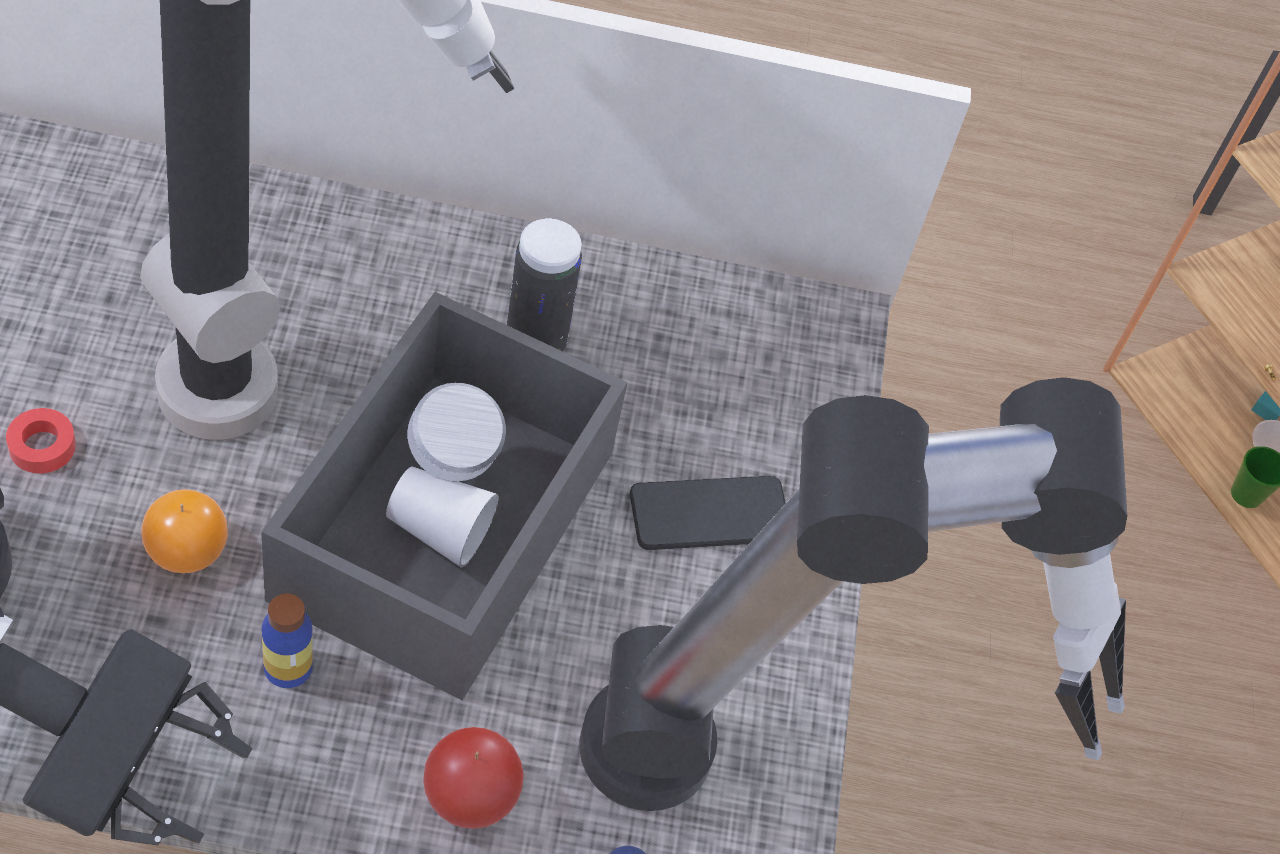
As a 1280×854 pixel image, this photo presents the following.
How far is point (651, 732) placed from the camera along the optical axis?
1.571 meters

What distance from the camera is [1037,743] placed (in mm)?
2609

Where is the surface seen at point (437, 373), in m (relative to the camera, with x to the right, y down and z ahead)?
(-0.196, -0.052, 1.889)

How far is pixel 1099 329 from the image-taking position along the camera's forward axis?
3.031 meters

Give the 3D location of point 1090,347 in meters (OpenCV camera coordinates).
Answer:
(0.694, -0.122, 3.008)

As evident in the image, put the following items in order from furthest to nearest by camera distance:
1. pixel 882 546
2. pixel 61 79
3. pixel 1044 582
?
pixel 1044 582 → pixel 61 79 → pixel 882 546

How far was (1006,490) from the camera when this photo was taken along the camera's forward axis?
1.367 meters

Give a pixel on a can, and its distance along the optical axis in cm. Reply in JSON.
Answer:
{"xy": [456, 432], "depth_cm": 174.4}

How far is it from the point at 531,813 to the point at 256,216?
2.291ft

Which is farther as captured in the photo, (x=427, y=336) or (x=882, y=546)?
(x=427, y=336)

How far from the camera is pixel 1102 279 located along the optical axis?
309.0 cm

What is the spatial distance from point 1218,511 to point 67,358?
172.9 cm

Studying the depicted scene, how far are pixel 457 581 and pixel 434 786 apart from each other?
0.759 feet

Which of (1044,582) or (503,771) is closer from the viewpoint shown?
(503,771)

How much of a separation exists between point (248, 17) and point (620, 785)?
2.281ft

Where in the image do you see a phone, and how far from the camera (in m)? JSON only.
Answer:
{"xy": [704, 511], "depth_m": 1.847}

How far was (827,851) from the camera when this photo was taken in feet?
5.505

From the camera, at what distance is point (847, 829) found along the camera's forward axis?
2502 mm

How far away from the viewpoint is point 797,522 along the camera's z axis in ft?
4.464
